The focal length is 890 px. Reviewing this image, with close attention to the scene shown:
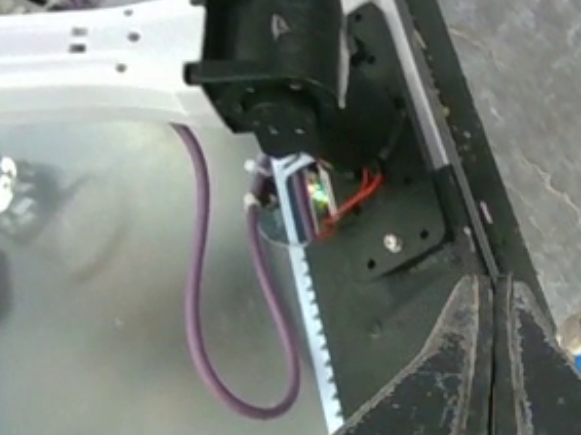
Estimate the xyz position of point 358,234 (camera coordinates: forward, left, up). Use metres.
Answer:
(0.566, -0.044, -0.011)

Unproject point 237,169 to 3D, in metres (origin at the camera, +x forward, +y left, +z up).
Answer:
(0.667, 0.035, 0.035)

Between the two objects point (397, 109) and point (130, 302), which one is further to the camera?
point (130, 302)

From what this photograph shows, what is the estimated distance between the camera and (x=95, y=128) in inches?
31.32

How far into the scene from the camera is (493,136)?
0.531 m

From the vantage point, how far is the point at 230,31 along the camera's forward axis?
487mm

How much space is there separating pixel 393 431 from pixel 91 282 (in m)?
0.668

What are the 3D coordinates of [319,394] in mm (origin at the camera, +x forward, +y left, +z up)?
(556, -20, -109)

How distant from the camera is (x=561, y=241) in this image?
0.479 m

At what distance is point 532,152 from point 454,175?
54 millimetres

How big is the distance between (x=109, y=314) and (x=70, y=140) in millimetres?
180

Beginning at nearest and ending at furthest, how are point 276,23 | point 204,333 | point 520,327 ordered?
point 520,327, point 276,23, point 204,333

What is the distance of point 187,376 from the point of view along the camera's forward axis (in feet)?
2.084

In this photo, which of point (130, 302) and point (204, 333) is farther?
point (130, 302)

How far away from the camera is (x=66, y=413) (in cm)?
70.4

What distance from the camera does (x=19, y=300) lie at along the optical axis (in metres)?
0.786

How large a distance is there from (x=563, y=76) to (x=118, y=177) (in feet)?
1.267

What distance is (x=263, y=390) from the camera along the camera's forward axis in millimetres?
586

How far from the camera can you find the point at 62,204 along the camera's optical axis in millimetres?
790

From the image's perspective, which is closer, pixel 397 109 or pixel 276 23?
pixel 276 23

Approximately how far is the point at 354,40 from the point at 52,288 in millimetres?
321

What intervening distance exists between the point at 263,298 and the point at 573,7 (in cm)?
27.8

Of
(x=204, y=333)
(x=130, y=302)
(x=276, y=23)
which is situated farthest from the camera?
(x=130, y=302)
